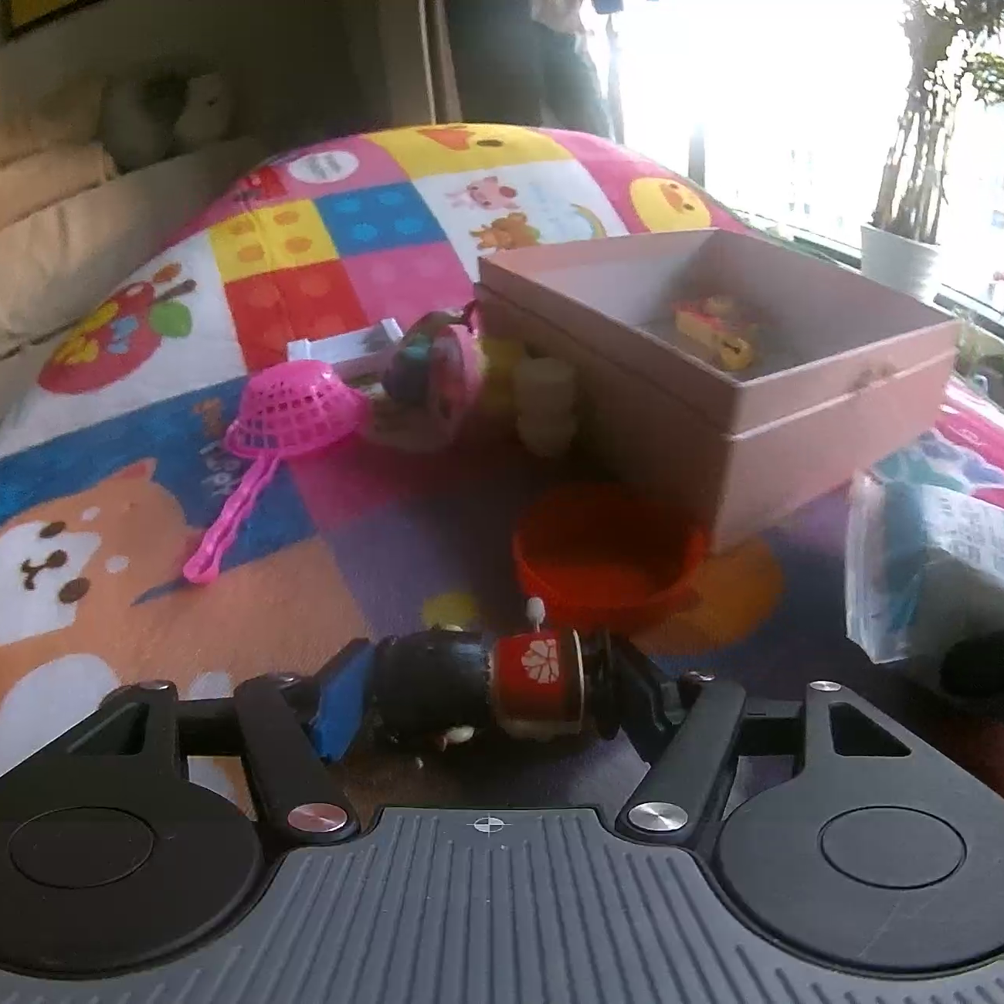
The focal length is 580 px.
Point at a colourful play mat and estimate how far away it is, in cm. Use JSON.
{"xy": [138, 619], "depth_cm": 19.4}
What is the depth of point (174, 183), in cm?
90.0
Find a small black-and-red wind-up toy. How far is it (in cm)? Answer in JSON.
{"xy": [486, 684], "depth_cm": 12.9}
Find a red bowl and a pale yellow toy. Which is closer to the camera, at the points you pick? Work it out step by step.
Red bowl: pixel (605, 553), depth ≈ 20.3 cm
Pale yellow toy: pixel (544, 398), depth ≈ 23.9 cm
Depths: 20.3 < 23.9
Closer: red bowl
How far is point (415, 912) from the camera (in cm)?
4.5
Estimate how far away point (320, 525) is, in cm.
23.4
